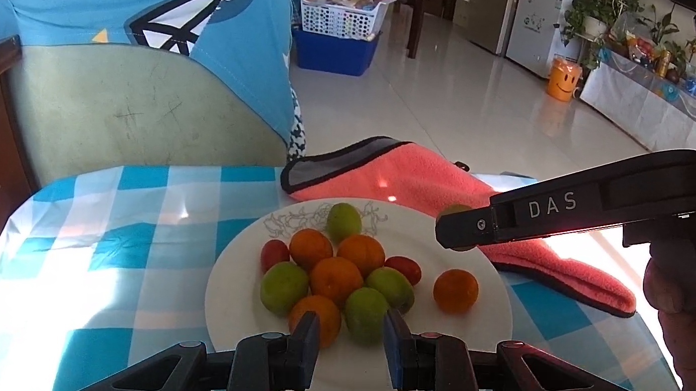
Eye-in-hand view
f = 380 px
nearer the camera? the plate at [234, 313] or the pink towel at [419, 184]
The plate, I think.
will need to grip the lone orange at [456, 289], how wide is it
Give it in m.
I'd estimate 0.032 m.
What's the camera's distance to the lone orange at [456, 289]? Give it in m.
That's 0.237 m.
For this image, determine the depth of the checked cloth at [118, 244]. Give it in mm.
It's roughly 271 mm from the lens.
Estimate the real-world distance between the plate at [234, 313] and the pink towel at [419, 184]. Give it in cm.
Just about 20.6 cm.
